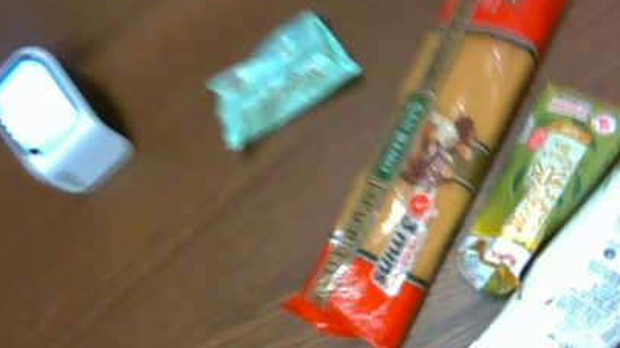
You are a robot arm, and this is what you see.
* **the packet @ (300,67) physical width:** 7 centimeters
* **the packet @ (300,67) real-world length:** 13 centimeters
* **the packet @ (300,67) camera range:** 43 centimeters
